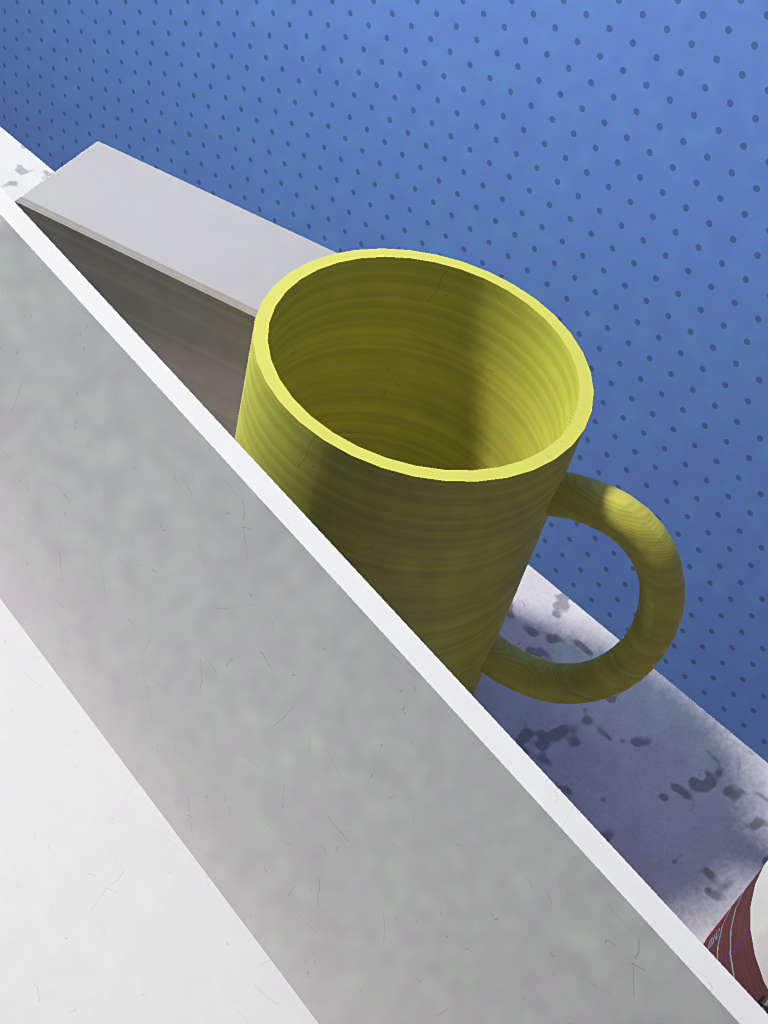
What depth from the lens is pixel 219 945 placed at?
30.1cm

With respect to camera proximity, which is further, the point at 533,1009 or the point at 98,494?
the point at 98,494

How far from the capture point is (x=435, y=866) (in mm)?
231

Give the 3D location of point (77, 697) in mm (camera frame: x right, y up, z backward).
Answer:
(-73, -44, -334)

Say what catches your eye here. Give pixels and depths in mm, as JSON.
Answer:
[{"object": "mug", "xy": [445, 405], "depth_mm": 345}]

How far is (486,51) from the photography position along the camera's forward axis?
49.3 cm

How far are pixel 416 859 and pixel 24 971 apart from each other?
0.103m

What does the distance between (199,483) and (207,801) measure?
0.083 meters

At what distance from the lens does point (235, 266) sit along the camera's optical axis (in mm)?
370

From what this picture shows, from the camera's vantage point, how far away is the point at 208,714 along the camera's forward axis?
10.98 inches

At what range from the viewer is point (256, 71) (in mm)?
580

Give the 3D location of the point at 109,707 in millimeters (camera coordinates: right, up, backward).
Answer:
(-63, -45, -320)

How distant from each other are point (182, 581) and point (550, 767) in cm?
13.0

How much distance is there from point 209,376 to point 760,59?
0.638 feet

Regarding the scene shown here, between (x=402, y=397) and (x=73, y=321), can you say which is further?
(x=402, y=397)

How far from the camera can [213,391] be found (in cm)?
38.3

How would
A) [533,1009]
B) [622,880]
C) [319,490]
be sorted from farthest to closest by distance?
[319,490] → [533,1009] → [622,880]

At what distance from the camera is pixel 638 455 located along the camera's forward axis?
20.71 inches
